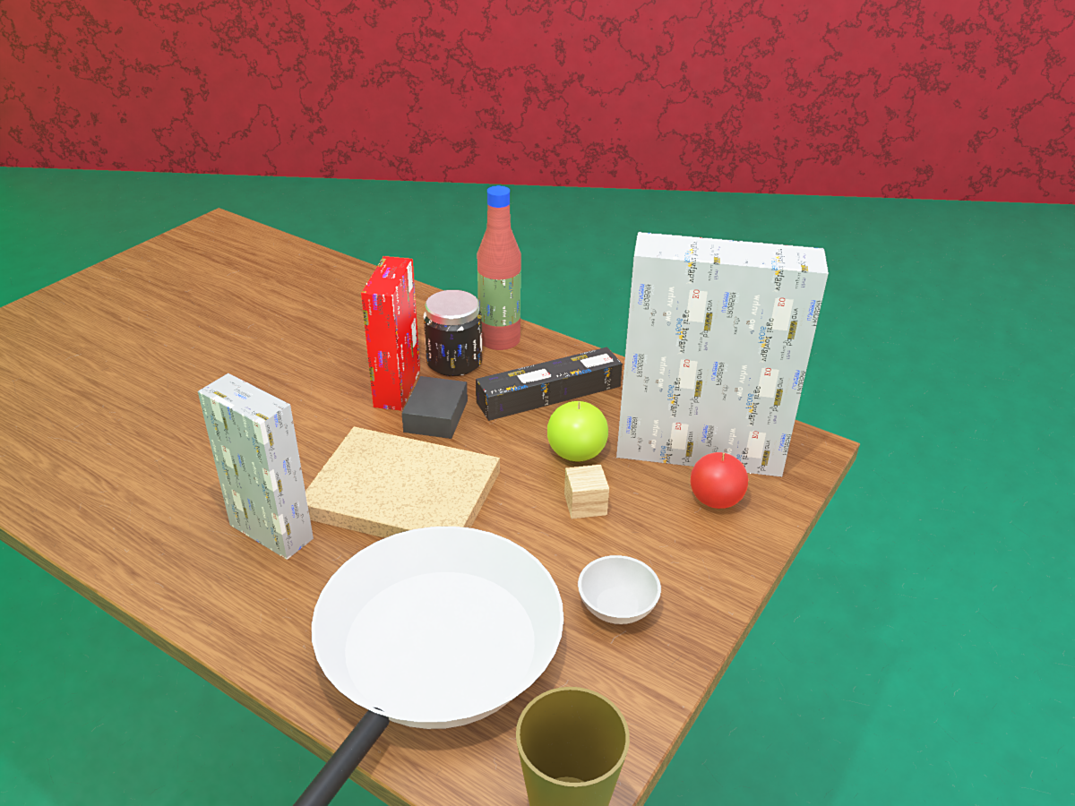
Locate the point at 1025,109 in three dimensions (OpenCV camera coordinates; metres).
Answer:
(1.800, -1.083, 3.521)

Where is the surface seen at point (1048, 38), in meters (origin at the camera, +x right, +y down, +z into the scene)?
(1.804, -1.286, 3.369)

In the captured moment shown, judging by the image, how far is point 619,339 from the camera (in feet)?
9.508

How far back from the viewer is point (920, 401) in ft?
8.762

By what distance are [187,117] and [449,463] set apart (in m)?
3.078

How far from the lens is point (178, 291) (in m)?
1.482

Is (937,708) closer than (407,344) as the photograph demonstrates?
No

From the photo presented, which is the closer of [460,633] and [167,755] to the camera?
[460,633]

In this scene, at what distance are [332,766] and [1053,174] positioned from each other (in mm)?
3785

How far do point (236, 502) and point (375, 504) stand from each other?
0.149 meters

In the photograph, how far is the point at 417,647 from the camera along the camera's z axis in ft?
3.073

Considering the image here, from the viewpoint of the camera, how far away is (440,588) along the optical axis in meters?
0.998

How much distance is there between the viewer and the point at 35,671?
1.895 meters

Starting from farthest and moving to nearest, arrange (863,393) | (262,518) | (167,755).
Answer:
(863,393) → (167,755) → (262,518)

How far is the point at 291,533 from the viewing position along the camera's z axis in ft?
3.352

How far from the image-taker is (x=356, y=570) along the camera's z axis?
975mm

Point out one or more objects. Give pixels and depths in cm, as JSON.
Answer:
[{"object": "jar", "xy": [452, 332], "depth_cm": 126.3}]

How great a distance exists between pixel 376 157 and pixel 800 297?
3009 mm
